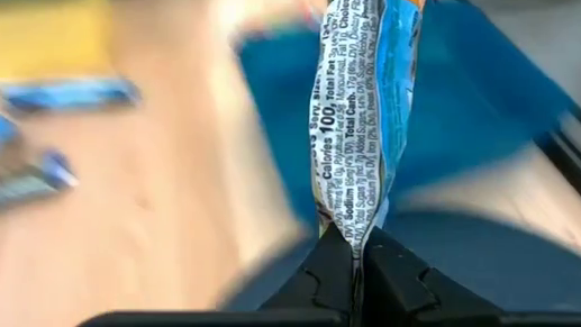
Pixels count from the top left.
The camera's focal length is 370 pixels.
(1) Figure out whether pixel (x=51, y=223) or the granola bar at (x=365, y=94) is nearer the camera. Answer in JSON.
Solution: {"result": "granola bar at (x=365, y=94)"}
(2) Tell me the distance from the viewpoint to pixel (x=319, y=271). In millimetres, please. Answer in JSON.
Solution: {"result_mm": 72}
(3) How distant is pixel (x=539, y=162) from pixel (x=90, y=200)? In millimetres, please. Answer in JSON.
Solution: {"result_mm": 420}
